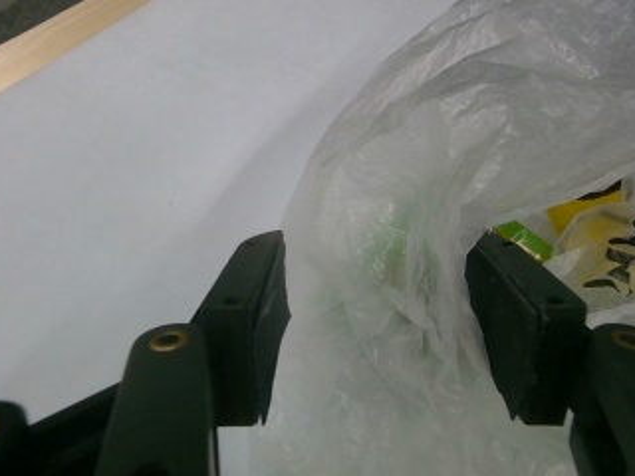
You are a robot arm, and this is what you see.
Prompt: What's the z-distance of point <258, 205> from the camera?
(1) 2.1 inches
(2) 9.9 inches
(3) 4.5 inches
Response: (2)

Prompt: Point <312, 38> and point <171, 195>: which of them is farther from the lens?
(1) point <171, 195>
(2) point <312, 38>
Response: (2)

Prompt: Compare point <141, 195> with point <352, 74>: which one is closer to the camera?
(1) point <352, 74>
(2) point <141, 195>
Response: (2)

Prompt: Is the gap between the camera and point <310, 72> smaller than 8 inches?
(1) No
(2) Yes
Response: (1)

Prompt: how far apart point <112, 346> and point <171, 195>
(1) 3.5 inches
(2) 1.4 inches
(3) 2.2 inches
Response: (1)

